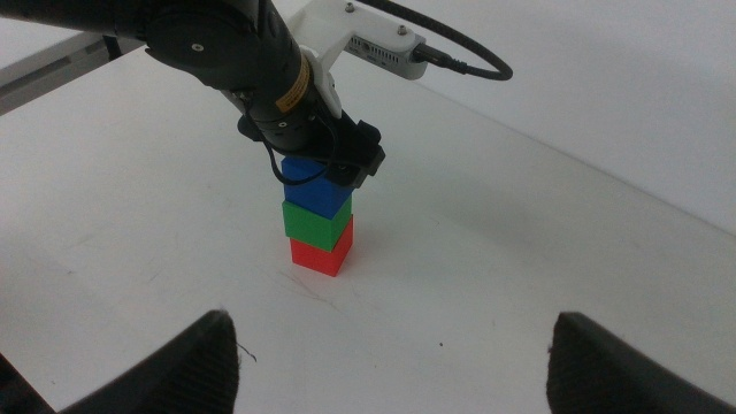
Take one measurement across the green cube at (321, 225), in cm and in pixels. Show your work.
Real size: about 6.0 cm
Edge pixels: (285, 228), (346, 223)
Size in pixels = sqrt((346 - 285)^2 + (228 - 223)^2) = 61 px
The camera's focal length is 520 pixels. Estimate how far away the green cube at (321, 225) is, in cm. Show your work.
Distance = focal length * real size / size in pixels = 520 * 6.0 / 61 = 51.1 cm
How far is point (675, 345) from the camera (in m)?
0.53
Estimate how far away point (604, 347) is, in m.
0.10
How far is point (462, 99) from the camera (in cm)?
76.8
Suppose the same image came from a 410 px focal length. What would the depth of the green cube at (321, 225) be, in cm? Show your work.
Distance = focal length * real size / size in pixels = 410 * 6.0 / 61 = 40.3 cm
